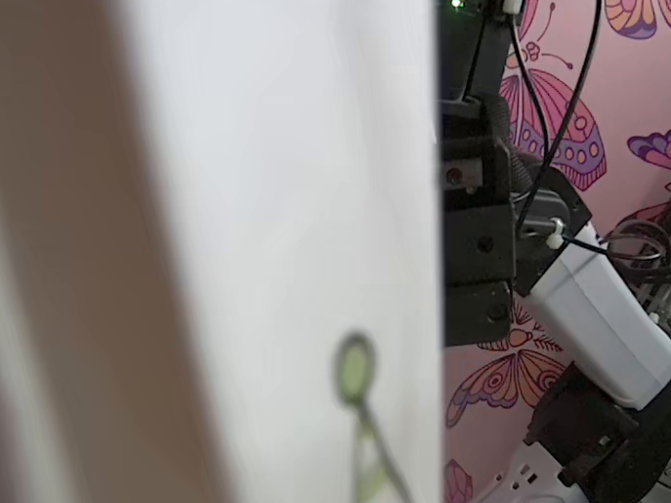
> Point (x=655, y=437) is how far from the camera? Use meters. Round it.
0.46 meters
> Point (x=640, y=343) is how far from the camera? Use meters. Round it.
0.43 meters
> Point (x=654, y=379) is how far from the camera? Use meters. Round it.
0.44 meters
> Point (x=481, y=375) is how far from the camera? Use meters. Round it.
0.77 meters
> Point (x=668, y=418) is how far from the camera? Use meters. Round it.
0.45 meters
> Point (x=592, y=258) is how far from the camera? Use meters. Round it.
0.38 meters
